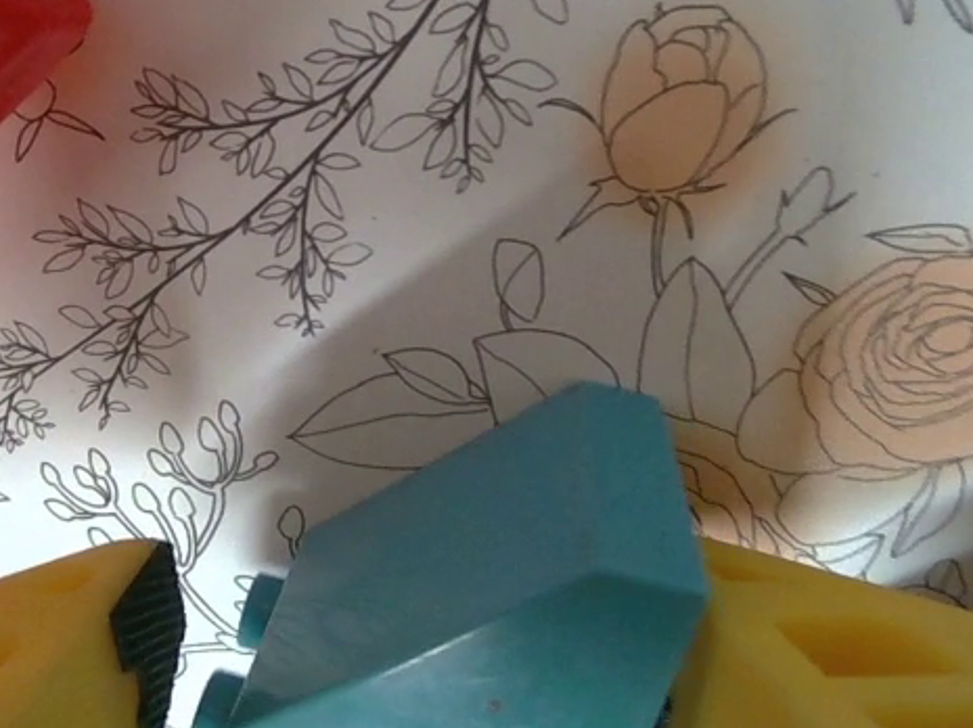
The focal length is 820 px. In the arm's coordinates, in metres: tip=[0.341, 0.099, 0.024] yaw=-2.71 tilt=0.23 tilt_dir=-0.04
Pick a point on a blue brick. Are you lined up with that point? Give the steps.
Blue brick: at (490, 555)
Going straight down, the gripper lands at: (401, 572)
Offset right in the image ≈ 0.011 m
Offset up in the image ≈ 0.012 m
Image right, in the arm's axes = (cos(yaw), sin(yaw)) = (cos(-2.71), sin(-2.71)) = (-0.908, -0.418)
Image up, in the arm's axes = (-sin(yaw), cos(yaw)) = (0.418, -0.908)
Move = offset right × image right + offset up × image up = 0.011 × (-0.908, -0.418) + 0.012 × (0.418, -0.908) = (-0.005, -0.015) m
New position = tip + move = (0.341, 0.099) + (-0.005, -0.015) = (0.336, 0.084) m
Distance to move = √((-0.005)² + (-0.015)²) = 0.016 m
Lined up (within 0.02 m)? 0.016 < 0.02, so yes
